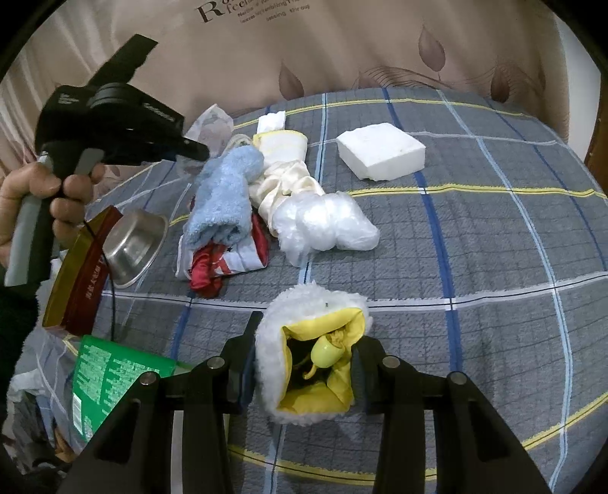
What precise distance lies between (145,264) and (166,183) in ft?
0.634

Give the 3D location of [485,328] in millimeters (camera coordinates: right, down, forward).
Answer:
(117, 45, 112)

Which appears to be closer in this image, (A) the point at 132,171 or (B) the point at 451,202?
(B) the point at 451,202

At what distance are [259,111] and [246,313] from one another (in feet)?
1.213

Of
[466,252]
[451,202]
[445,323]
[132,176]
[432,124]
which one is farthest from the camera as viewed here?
[132,176]

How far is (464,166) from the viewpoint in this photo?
19.1 cm

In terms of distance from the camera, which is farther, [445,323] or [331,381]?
[445,323]

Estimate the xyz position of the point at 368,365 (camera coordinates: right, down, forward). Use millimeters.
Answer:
(23, 38, 74)

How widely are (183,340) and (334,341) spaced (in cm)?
14.5

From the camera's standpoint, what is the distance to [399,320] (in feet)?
0.444

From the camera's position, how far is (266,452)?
10.8 cm

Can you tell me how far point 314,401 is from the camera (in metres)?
0.084

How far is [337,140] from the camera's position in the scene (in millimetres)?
225

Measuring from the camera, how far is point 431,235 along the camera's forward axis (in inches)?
6.37

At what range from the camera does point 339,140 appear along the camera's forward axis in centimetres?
22.0

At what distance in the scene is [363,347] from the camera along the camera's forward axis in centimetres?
8.4

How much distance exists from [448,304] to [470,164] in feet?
0.551

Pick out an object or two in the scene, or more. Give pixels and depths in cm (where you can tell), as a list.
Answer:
- cream cloth (281, 182): 20.0 cm
- steel bowl (133, 243): 23.6 cm
- blue sock (224, 194): 16.4 cm
- red-gold tin (76, 277)
- green packet (110, 376)
- white foam block (380, 154): 19.1 cm
